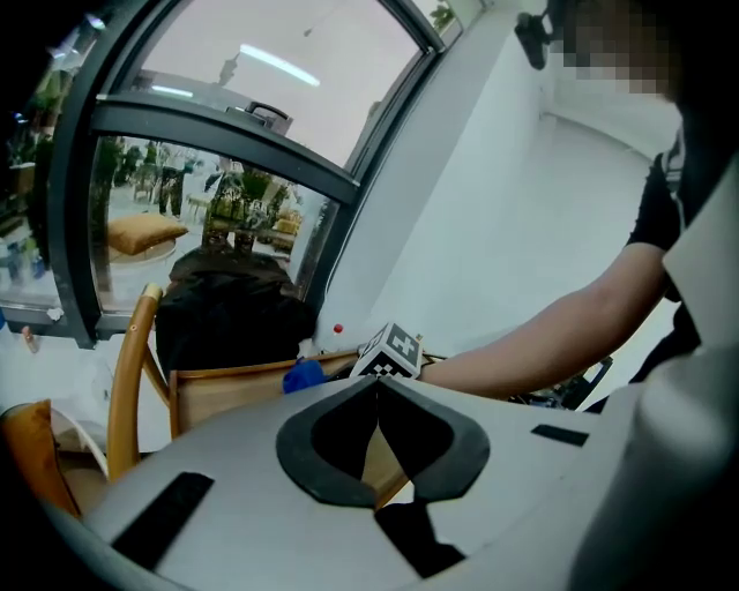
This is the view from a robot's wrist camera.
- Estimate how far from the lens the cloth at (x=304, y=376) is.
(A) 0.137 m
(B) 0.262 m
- B
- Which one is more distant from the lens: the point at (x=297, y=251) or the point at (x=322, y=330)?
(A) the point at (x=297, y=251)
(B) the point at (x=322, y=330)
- A
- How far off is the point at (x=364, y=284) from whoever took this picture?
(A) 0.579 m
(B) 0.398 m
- A
